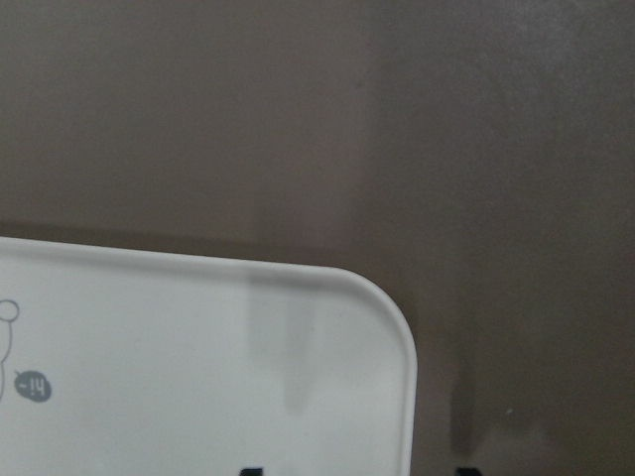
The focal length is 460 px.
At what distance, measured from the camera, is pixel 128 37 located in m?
0.231

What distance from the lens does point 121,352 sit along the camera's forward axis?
0.228 metres

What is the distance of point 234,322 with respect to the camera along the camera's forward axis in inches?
8.08

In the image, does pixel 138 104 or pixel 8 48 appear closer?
pixel 138 104

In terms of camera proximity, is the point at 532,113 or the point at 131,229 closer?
the point at 532,113

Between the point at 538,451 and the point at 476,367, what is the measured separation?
34 millimetres

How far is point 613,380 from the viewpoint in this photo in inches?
6.03

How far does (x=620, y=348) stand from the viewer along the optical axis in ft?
0.501

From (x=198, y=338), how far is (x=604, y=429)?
6.44 inches

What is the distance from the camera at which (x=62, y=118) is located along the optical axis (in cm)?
24.6

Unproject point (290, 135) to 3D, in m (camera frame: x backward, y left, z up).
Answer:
(-0.198, 0.012, 0.044)

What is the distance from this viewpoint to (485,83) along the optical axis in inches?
6.69

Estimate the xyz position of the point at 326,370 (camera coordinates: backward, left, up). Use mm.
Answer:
(-189, -3, -55)

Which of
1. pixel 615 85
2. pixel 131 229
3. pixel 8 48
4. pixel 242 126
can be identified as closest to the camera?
pixel 615 85

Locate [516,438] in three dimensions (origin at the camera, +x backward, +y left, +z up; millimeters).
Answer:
(-163, -71, -72)

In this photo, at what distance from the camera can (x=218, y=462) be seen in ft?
0.677

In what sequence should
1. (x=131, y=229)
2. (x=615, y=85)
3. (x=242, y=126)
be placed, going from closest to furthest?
(x=615, y=85), (x=242, y=126), (x=131, y=229)

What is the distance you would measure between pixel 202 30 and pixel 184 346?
0.149 m

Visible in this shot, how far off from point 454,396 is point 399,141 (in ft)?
0.327

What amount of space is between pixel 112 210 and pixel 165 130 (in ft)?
0.164

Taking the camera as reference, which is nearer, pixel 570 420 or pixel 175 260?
pixel 570 420

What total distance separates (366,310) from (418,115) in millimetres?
80

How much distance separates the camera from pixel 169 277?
219 millimetres
